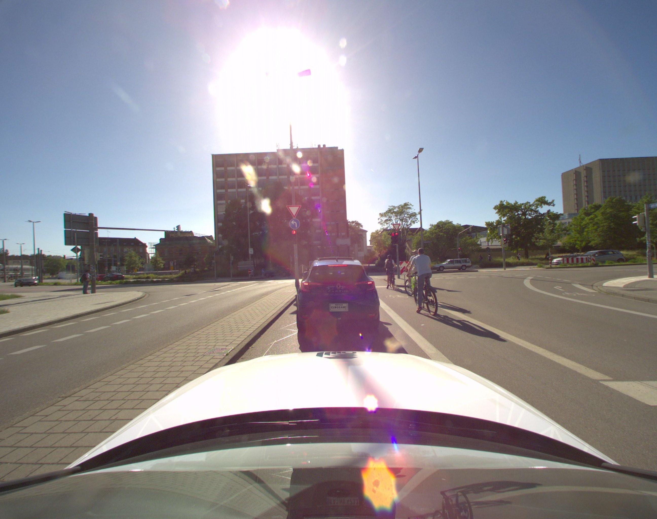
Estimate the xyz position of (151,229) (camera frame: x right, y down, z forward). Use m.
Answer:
(-17.56, -2.72, 23.79)

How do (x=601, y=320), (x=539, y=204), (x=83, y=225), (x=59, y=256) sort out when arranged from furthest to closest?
(x=59, y=256)
(x=539, y=204)
(x=83, y=225)
(x=601, y=320)

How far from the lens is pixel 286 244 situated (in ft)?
174

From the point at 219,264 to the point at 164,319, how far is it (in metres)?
65.6

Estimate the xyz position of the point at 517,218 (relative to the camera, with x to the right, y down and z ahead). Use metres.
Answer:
(34.22, -7.32, 45.59)

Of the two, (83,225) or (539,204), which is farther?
(539,204)

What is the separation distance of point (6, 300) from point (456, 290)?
90.2ft

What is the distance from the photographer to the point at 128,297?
45.2 ft

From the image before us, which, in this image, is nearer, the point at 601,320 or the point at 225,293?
the point at 601,320

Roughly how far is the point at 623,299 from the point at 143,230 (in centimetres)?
3155

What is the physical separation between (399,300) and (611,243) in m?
61.9

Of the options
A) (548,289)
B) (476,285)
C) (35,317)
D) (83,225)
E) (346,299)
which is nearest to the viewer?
(346,299)

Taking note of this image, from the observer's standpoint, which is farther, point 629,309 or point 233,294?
point 233,294

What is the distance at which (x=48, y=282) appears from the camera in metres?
52.0

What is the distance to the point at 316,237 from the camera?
79.9 metres

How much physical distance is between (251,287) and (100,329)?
9.50 metres

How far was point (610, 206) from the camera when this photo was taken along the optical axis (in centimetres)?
4618

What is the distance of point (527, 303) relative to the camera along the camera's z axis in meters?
7.81

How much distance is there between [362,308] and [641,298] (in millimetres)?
9884

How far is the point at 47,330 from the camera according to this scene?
6.66 meters

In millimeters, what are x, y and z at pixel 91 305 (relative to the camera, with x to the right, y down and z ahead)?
(-11081, 2147, 11295)

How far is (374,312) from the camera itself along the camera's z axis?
509 centimetres

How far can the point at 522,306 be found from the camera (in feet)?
24.5
